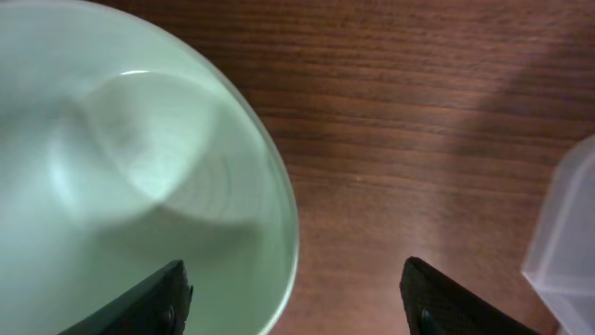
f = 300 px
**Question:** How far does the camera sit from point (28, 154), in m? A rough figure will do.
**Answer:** ~0.12 metres

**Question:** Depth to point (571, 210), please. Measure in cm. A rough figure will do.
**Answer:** ~13 centimetres

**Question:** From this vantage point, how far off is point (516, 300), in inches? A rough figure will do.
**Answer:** ~6 inches

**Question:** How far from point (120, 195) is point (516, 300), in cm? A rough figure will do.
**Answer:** ~19 centimetres

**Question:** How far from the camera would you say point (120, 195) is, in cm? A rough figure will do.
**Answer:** ~13 centimetres

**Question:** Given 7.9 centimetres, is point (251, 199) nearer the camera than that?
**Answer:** no

